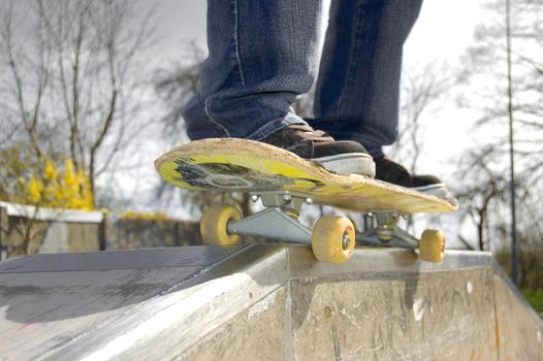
Q: How far back from the lens is point (165, 308)? Answer in cm.
A: 82.9
Q: Is the skateboard at less than 60 centimetres from the camera? Answer yes or no.
A: no
Q: Point (357, 1) is how far from the skateboard @ (295, 192)? Answer in cm.
A: 40.7
Q: Find the distance between the skateboard truck @ (281, 226) and the camera. Answer in cm.
A: 115.1
Q: How far into the scene is the sneaker @ (323, 150), counting from the camera? Answer in cm.
A: 111.2
Q: How far into the scene is the jeans cuff @ (276, 126), counting from the camera? Answer in cm.
A: 112.1
